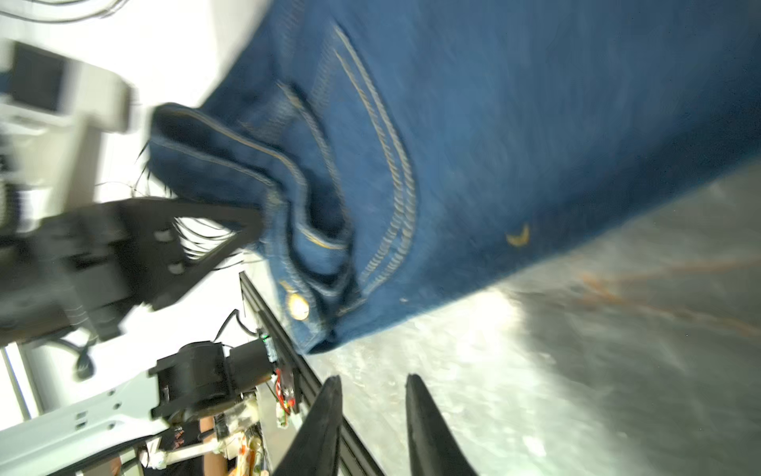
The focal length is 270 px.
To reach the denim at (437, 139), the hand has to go right.
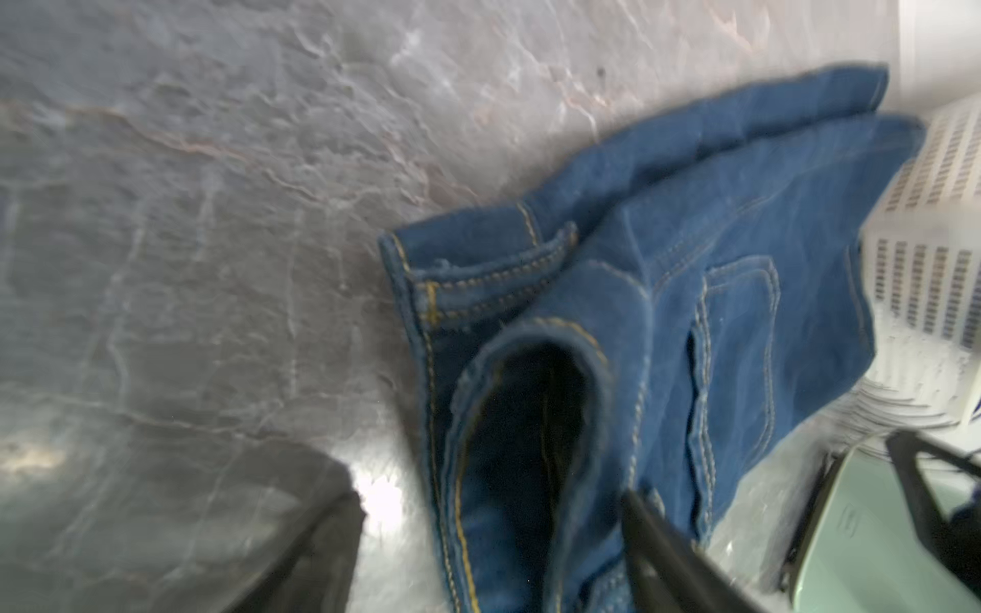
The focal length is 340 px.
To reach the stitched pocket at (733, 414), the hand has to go right.
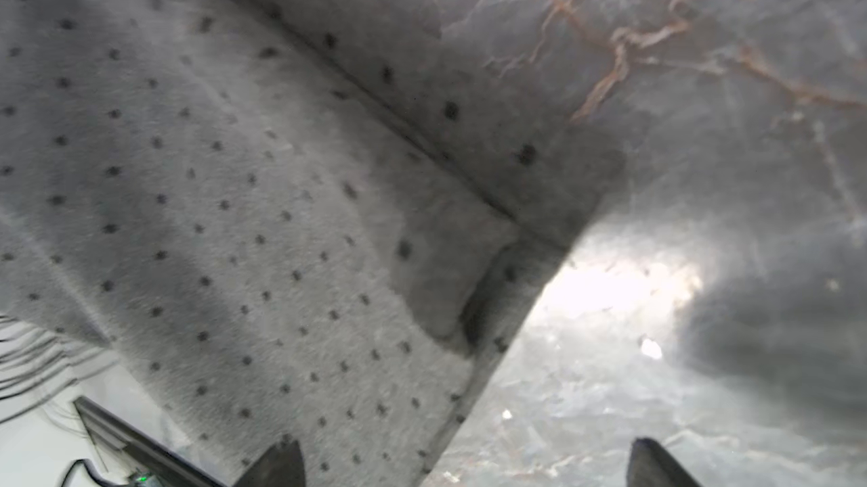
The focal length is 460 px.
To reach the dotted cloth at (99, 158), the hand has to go left.
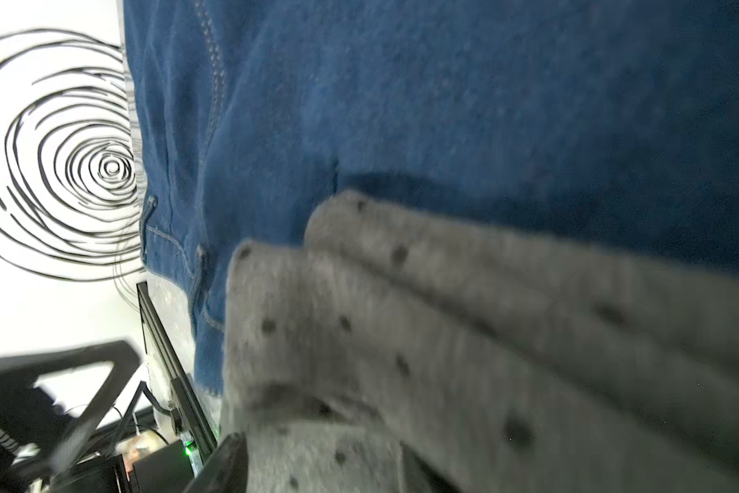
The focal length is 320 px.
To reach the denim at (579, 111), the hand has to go right.
